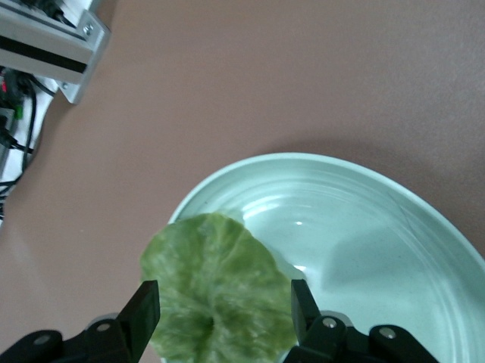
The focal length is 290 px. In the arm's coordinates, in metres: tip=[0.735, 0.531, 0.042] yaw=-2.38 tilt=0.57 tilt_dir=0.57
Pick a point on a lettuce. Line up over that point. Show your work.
Lettuce: at (216, 296)
Spot straight below the gripper: (236, 282)
Error right in the image ~ -0.013 m
Error up in the image ~ -0.010 m
Image right, in the arm's axes = (cos(yaw), sin(yaw)) = (cos(-2.38), sin(-2.38)) = (-0.724, -0.690)
Image up, in the arm's axes = (-sin(yaw), cos(yaw)) = (0.690, -0.724)
Move = error right * image right + error up * image up = -0.013 * (-0.724, -0.690) + (-0.010) * (0.690, -0.724) = (0.003, 0.016) m
Goal = tip + move = (0.735, 0.531) + (0.003, 0.016) = (0.738, 0.547) m
Distance to move = sqrt(0.003**2 + 0.016**2) = 0.016 m
Lined up already (within 0.02 m)? 0.016 < 0.02, so yes
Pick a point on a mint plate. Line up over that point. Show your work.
Mint plate: at (394, 228)
Spot straight below the gripper: (236, 282)
Error right in the image ~ 0.082 m
Error up in the image ~ 0.037 m
Image right, in the arm's axes = (cos(yaw), sin(yaw)) = (cos(-2.38), sin(-2.38)) = (-0.724, -0.690)
Image up, in the arm's axes = (-sin(yaw), cos(yaw)) = (0.690, -0.724)
Move = error right * image right + error up * image up = 0.082 * (-0.724, -0.690) + 0.037 * (0.690, -0.724) = (-0.034, -0.083) m
Goal = tip + move = (0.735, 0.531) + (-0.034, -0.083) = (0.701, 0.448) m
Distance to move = sqrt((-0.034)**2 + (-0.083)**2) = 0.090 m
Lined up already (within 0.02 m)? 0.090 >= 0.02, so no
